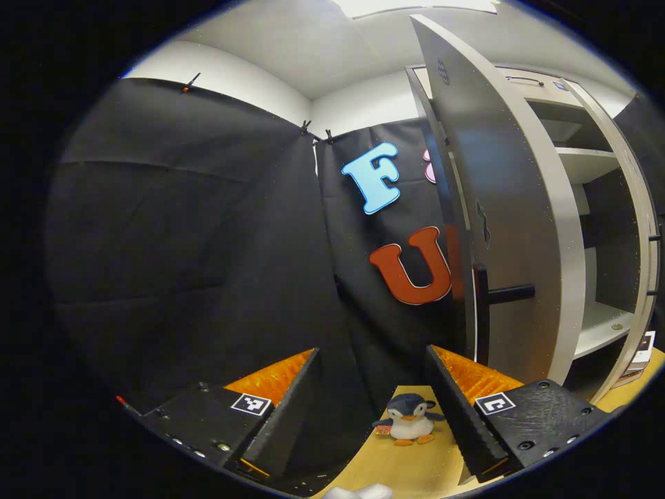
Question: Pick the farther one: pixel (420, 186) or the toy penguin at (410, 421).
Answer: pixel (420, 186)

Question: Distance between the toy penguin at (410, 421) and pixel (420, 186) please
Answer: 93cm

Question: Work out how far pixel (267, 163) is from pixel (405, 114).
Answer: 103cm

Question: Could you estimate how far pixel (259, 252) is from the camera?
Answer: 69cm

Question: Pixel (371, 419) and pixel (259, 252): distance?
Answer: 118cm

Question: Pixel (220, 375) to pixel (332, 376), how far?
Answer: 50cm

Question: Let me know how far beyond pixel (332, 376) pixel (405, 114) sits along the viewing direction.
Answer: 35cm

